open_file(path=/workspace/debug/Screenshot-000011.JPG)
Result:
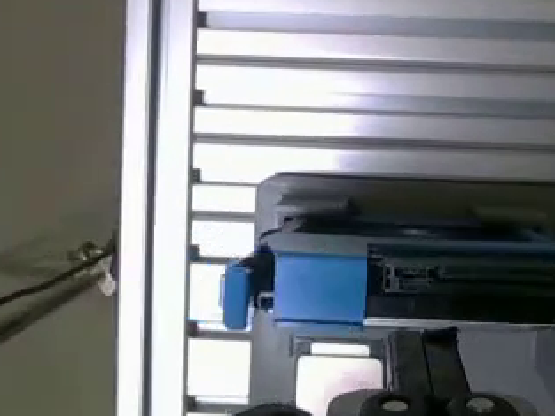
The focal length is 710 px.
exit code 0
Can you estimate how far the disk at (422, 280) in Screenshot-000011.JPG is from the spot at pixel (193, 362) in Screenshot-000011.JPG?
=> about 7.9 inches
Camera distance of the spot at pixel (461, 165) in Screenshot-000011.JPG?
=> about 13.8 inches
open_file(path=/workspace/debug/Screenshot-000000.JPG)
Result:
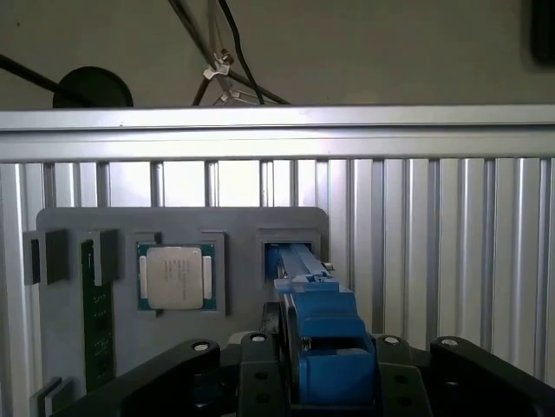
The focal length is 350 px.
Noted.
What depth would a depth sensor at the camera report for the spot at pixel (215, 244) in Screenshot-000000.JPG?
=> about 9.4 inches
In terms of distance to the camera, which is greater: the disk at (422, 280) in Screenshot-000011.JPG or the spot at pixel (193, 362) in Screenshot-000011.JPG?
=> the spot at pixel (193, 362) in Screenshot-000011.JPG
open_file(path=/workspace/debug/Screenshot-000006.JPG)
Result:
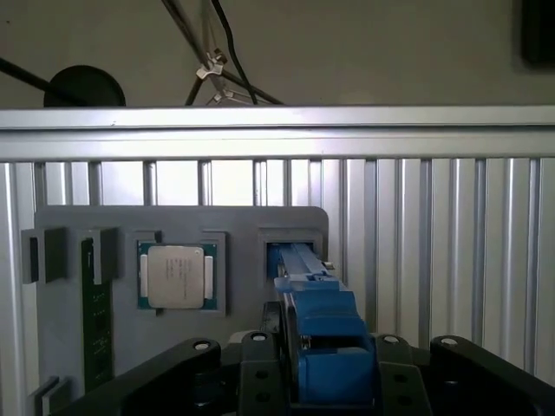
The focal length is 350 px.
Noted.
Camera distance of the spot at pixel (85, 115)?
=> about 9.8 inches
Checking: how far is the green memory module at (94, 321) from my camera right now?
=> about 9.0 inches
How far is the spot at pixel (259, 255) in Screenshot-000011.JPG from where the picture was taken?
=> about 8.8 inches
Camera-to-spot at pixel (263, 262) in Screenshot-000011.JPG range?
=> about 8.7 inches
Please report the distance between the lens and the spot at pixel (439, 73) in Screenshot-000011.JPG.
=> about 13.7 inches
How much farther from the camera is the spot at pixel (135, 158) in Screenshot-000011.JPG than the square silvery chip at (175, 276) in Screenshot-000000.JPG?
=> 5.5 inches
